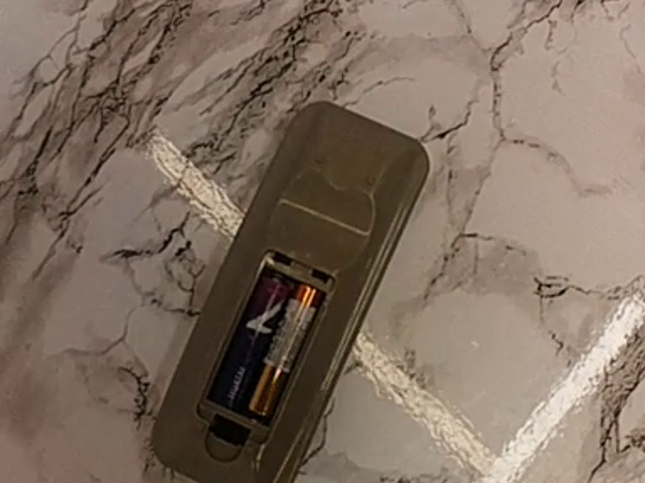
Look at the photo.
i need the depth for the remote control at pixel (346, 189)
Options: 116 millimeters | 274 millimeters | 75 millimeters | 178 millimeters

178 millimeters

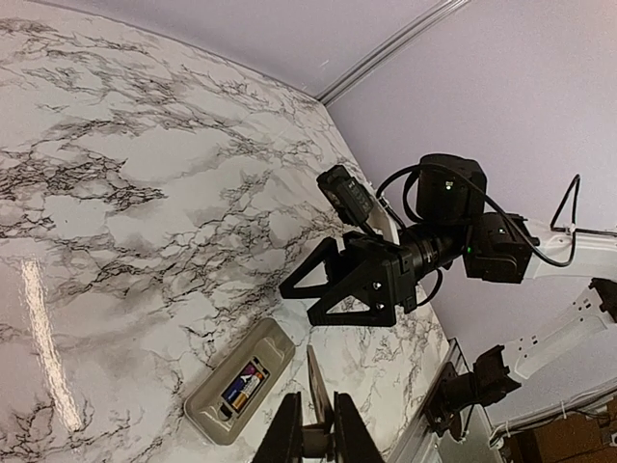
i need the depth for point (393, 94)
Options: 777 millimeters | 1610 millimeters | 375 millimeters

777 millimeters

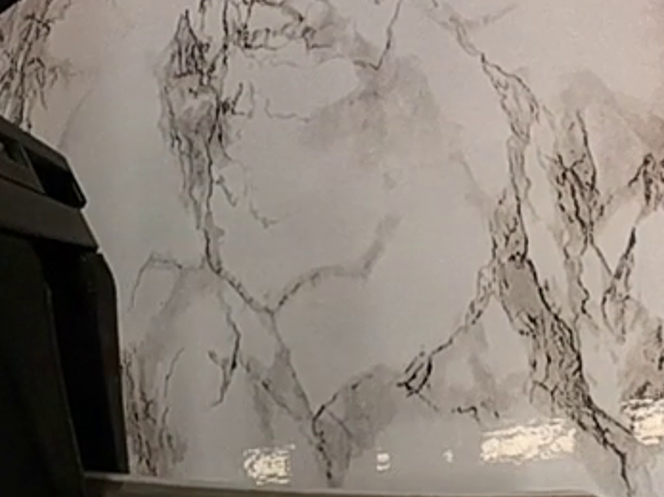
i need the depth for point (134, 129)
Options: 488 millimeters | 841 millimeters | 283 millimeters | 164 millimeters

283 millimeters

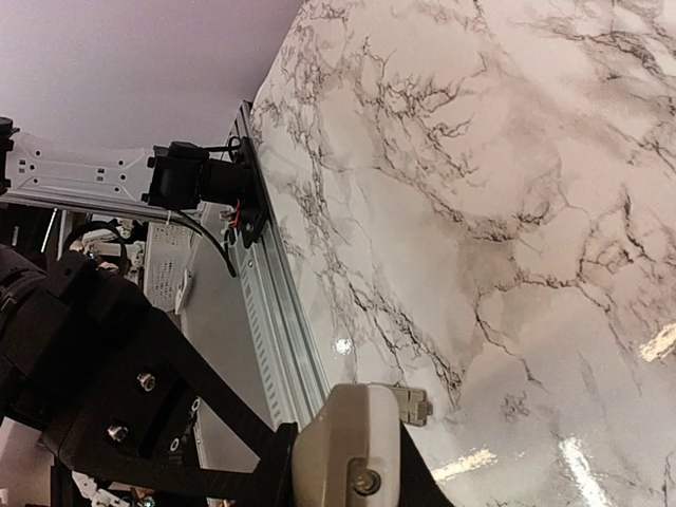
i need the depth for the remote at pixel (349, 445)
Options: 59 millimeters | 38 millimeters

59 millimeters

